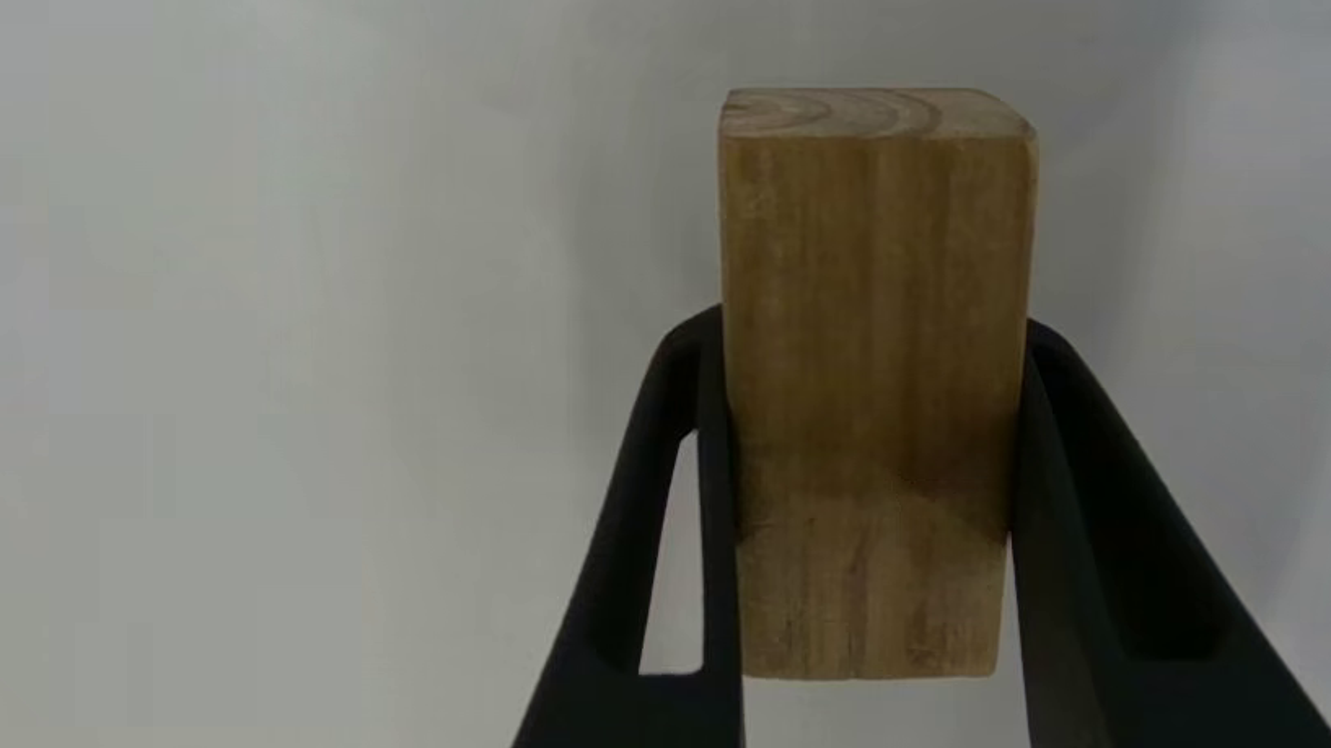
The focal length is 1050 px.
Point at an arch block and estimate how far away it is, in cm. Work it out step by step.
Position in the image: (874, 325)
Endpoints: (727, 384), (1020, 384)
Size in pixels = 1020 - 727 = 293 px
Real size ≈ 2.8 cm
Depth = focal length · real size / size in pixels = 1050 · 2.8 / 293 = 10.0 cm
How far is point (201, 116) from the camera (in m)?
0.128
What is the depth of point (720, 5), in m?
0.123
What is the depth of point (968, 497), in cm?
10.5
